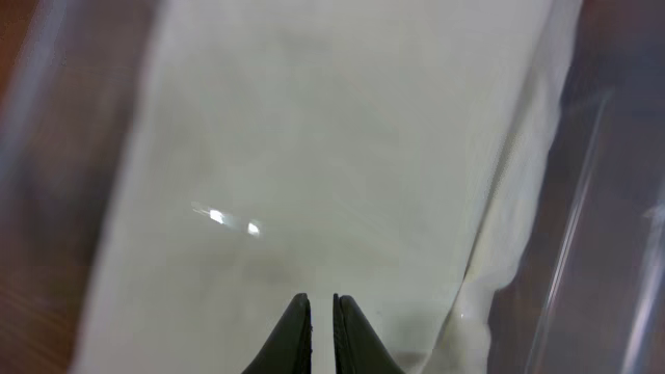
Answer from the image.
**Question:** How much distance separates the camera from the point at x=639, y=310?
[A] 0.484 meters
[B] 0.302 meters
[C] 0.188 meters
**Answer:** [C] 0.188 meters

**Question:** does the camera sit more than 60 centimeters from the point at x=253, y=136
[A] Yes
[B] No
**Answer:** [B] No

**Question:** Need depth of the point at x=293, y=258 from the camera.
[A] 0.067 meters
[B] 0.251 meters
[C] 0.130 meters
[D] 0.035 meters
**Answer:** [B] 0.251 meters

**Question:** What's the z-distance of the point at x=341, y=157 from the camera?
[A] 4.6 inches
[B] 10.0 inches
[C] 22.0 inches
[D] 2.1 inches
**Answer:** [B] 10.0 inches

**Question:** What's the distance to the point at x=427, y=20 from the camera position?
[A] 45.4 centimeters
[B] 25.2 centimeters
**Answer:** [B] 25.2 centimeters

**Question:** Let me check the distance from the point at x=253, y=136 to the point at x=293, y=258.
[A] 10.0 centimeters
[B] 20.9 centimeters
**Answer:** [A] 10.0 centimeters

